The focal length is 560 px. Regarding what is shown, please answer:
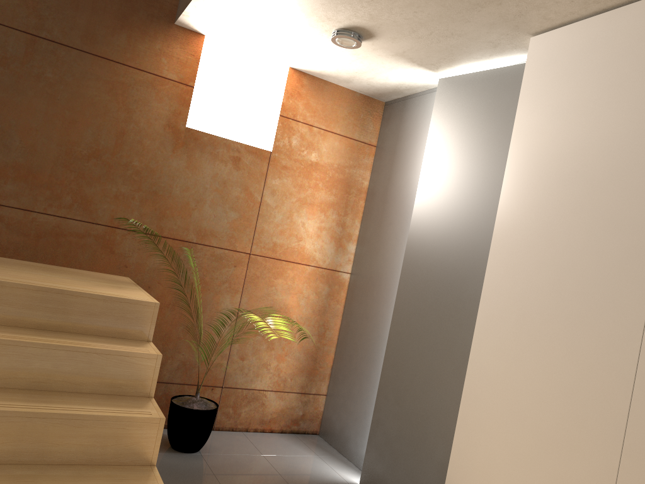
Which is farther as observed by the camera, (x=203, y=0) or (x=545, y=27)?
(x=203, y=0)

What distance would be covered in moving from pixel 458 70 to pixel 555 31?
0.79m

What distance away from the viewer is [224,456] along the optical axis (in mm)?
3347

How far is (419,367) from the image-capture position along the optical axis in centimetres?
314

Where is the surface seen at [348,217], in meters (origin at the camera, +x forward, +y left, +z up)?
(4.12, -0.19, 0.18)

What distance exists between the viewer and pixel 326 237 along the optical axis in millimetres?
4055

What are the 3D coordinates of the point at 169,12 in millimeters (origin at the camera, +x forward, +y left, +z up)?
(3463, 947, 1420)

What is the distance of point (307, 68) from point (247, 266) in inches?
55.4

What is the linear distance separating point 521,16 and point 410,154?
1.35 meters

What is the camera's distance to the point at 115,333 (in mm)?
2479

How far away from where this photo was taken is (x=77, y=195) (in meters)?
3.29

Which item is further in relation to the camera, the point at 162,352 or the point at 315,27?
the point at 162,352

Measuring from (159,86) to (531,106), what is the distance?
2186mm

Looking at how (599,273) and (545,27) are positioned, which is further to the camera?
(545,27)

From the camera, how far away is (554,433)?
216 centimetres

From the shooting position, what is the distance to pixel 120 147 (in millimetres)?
3381

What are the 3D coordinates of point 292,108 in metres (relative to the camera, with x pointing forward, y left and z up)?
(3.87, 0.21, 0.93)

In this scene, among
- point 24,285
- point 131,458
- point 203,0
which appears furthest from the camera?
point 203,0

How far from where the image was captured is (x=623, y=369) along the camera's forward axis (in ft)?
6.45

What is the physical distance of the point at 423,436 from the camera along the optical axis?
303 cm

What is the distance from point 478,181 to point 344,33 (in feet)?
3.58

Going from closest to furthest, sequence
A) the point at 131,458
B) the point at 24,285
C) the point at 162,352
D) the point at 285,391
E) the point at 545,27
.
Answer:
the point at 131,458, the point at 24,285, the point at 545,27, the point at 162,352, the point at 285,391

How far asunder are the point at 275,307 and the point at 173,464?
1.23 metres
